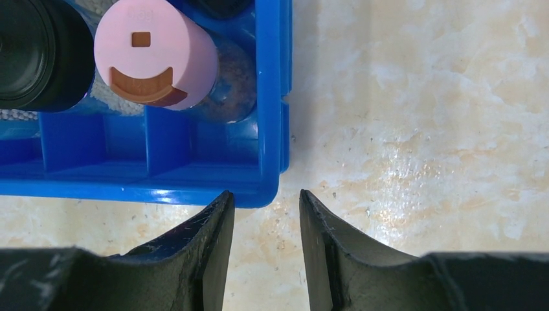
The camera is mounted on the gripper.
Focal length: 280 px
**Question:** How far to the left or right of where the gripper is pointing is the blue tray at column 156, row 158, in millimeters?
**Answer:** 77 millimetres to the left to line up with the blue tray.

**Question:** How far do the fingertips need to slide left or right to match up with the pink-capped bottle, in millimeters?
**Answer:** Should be 40 millimetres to the left.

**Question:** Camera view: the black cap at column 46, row 38 left or right of the gripper?
**Answer:** For the black cap at column 46, row 38, it's left.

